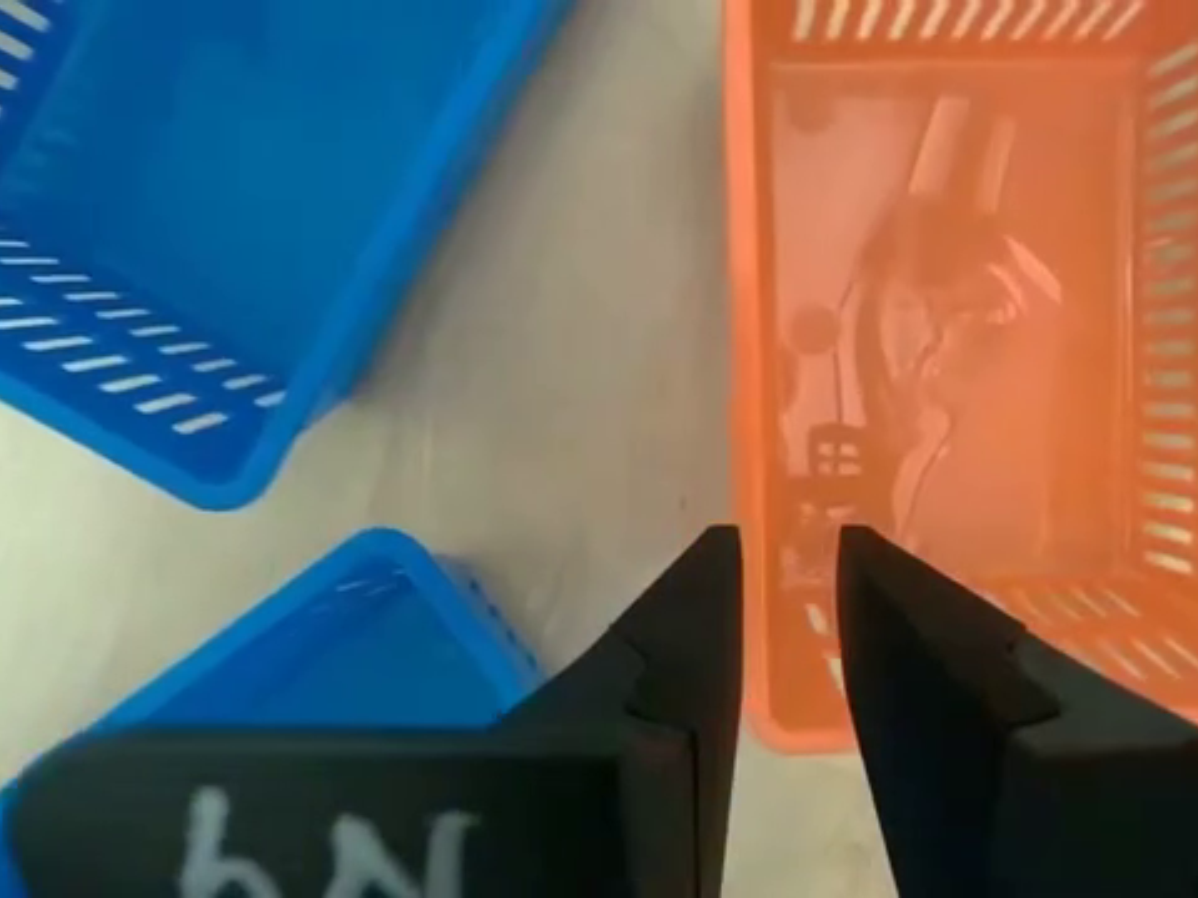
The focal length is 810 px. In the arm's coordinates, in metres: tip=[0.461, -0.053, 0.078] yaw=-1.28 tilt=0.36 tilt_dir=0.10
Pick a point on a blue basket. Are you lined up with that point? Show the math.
Blue basket: at (193, 160)
Going straight down, the gripper lands at: (721, 529)
Gap right in the picture ≈ -0.117 m
Gap up in the picture ≈ 0.081 m
Picture right, in the arm's axes = (cos(yaw), sin(yaw)) = (cos(-1.28), sin(-1.28)) = (0.287, -0.958)
Picture up, in the arm's axes = (-sin(yaw), cos(yaw)) = (0.958, 0.287)
Move = gap right · picture right + gap up · picture up = -0.117 · (0.287, -0.958) + 0.081 · (0.958, 0.287) = (0.044, 0.135) m
New position = tip + move = (0.461, -0.053) + (0.044, 0.135) = (0.505, 0.082) m
Length of the move = √(0.044² + 0.135²) = 0.142 m
Lined up (within 0.02 m)? 0.142 ≥ 0.02, so no
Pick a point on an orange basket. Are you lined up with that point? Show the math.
Orange basket: at (1059, 185)
Going straight down, the gripper lands at: (721, 529)
Gap right in the picture ≈ 0.078 m
Gap up in the picture ≈ 0.079 m
Picture right, in the arm's axes = (cos(yaw), sin(yaw)) = (cos(-1.28), sin(-1.28)) = (0.287, -0.958)
Picture up, in the arm's axes = (-sin(yaw), cos(yaw)) = (0.958, 0.287)
Move = gap right · picture right + gap up · picture up = 0.078 · (0.287, -0.958) + 0.079 · (0.958, 0.287) = (0.098, -0.052) m
New position = tip + move = (0.461, -0.053) + (0.098, -0.052) = (0.559, -0.105) m
Length of the move = √(0.098² + (-0.052)²) = 0.111 m
Lined up (within 0.02 m)? 0.111 ≥ 0.02, so no
